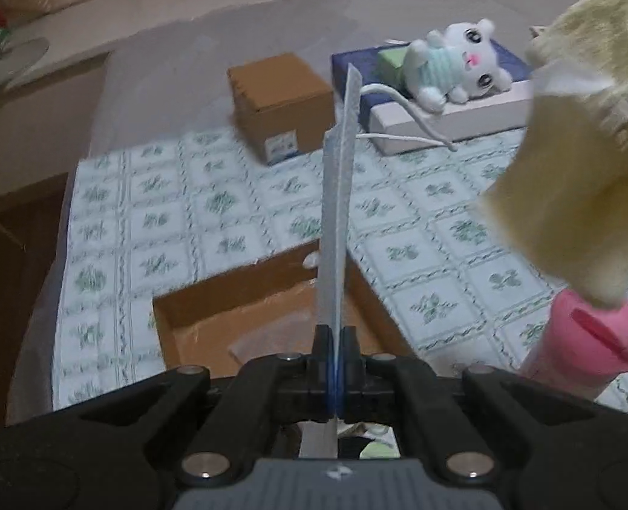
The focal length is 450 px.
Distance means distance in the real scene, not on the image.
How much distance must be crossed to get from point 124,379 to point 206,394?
1.382ft

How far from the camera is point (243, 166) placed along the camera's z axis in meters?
0.69

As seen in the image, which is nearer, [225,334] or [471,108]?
[225,334]

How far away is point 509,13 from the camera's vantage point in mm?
1060

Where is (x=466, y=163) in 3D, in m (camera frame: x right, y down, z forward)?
(0.232, -0.139, 0.652)

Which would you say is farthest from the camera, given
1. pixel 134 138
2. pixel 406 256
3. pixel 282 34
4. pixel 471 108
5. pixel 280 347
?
pixel 282 34

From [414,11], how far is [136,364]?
42.95 inches

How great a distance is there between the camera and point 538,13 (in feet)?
3.50

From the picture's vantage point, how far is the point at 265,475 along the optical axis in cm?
6.0

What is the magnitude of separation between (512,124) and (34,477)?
784 mm

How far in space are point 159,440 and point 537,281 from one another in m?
0.53

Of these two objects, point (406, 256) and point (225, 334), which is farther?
point (406, 256)

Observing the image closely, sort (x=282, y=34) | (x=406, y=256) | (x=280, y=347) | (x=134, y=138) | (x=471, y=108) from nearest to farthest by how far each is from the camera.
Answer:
(x=280, y=347), (x=406, y=256), (x=471, y=108), (x=134, y=138), (x=282, y=34)

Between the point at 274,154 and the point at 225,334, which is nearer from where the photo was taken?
the point at 225,334

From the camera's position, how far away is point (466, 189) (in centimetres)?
61.3

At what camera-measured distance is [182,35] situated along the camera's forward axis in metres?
1.08

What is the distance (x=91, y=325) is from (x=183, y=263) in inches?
5.67

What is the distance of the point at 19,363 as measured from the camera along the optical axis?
1.750 feet

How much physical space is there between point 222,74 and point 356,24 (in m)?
0.38

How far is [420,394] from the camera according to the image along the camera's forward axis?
87 millimetres

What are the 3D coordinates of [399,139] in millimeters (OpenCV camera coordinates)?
(126, -172, 651)

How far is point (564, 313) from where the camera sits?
32.6cm

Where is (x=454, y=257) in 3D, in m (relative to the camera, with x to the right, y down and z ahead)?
(0.172, 0.004, 0.539)
